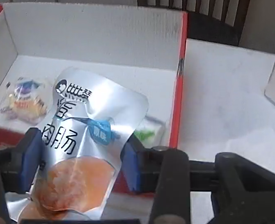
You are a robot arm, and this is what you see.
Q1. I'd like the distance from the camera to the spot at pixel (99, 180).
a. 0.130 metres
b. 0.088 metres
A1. a

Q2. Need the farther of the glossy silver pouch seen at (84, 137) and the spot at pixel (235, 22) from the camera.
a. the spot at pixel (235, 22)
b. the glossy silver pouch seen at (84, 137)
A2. a

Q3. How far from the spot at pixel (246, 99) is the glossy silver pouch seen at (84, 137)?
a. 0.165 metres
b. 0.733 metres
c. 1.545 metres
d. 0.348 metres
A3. d

